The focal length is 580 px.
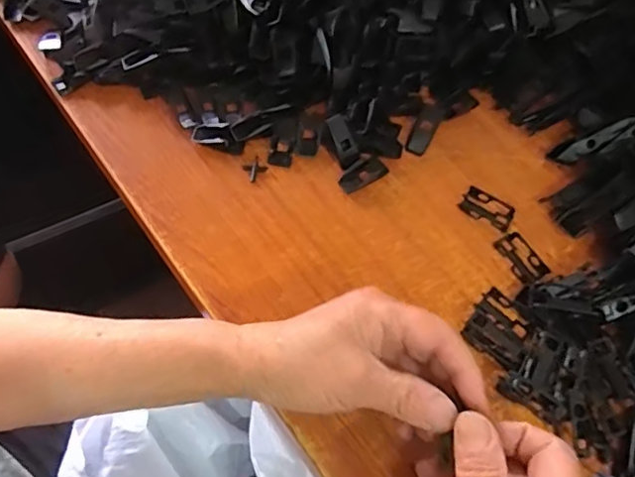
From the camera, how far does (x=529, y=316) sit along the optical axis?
41.8 centimetres

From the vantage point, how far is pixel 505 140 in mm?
490

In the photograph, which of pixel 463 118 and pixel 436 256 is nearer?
pixel 436 256

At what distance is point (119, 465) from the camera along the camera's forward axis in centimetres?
41.6

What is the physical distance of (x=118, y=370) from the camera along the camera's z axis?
0.33 metres

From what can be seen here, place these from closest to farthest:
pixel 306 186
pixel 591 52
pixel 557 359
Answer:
pixel 557 359 → pixel 306 186 → pixel 591 52

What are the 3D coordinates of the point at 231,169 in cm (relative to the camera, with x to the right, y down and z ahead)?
(-6.7, -5.4, 44.1)

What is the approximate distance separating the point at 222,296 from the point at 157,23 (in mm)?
231

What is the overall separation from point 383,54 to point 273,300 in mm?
222

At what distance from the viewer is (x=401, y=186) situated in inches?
17.83

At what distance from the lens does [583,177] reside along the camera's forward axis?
46.4 cm

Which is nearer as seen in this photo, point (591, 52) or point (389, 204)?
point (389, 204)

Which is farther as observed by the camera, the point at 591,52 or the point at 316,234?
the point at 591,52

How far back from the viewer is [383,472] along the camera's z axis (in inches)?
14.34

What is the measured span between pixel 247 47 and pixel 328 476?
1.046 ft

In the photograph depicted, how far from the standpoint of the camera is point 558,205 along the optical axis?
0.46 m

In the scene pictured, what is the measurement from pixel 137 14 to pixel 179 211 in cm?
17.2

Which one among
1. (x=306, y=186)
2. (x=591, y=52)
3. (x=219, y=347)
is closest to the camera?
(x=219, y=347)

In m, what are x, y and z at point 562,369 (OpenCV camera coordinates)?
(0.162, 0.087, 0.405)

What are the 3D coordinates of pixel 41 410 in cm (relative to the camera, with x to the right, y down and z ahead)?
(-16.6, 10.3, 33.7)

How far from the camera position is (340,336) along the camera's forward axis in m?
0.32

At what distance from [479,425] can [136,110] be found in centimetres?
33.9

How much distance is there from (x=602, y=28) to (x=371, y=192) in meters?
0.25
